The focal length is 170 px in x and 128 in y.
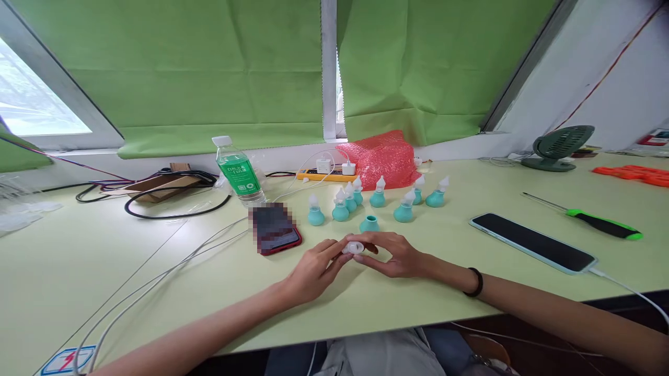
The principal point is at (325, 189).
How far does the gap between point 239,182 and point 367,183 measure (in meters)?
0.340

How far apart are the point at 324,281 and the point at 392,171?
41.8 centimetres

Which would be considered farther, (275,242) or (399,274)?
(275,242)

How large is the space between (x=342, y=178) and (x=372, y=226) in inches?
11.02

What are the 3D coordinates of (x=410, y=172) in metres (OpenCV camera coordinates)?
(0.275, -0.072, 0.535)

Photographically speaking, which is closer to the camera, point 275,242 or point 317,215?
point 275,242

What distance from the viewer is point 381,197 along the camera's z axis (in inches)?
15.90

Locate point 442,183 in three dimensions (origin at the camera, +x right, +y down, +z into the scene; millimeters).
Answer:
(266, -16, 377)

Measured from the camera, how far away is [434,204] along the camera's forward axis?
409mm

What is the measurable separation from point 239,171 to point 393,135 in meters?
0.516

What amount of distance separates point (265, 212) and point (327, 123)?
47.8 centimetres

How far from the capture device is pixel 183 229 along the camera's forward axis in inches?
14.52

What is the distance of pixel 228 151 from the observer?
351 millimetres

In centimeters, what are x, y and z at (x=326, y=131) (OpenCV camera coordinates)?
(0.5, -29.4, 64.5)

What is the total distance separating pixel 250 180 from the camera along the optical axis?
0.379m

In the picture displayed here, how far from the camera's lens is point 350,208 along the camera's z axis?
384 mm

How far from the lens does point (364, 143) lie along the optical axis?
0.572 meters

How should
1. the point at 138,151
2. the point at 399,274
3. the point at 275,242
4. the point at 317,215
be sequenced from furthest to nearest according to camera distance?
the point at 138,151 → the point at 317,215 → the point at 275,242 → the point at 399,274

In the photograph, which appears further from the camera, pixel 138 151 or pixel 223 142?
pixel 138 151

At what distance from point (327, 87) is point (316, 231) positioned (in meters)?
0.593

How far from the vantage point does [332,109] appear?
0.594 m

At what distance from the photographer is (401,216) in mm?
355

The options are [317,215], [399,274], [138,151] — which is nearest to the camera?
[399,274]
